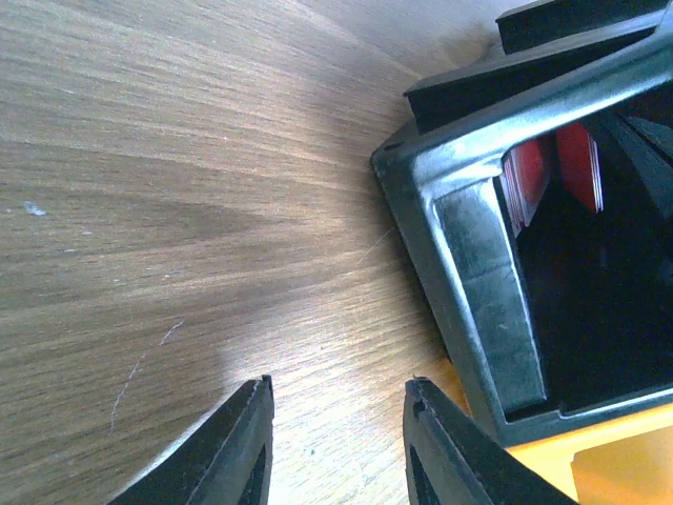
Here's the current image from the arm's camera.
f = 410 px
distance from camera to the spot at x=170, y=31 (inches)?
3.4

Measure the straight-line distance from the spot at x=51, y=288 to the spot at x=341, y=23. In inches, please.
4.1

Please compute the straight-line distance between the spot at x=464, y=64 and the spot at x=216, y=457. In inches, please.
7.1

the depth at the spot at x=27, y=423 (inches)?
2.8

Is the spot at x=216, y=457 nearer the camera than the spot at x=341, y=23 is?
Yes.

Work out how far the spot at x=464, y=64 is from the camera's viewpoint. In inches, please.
7.1

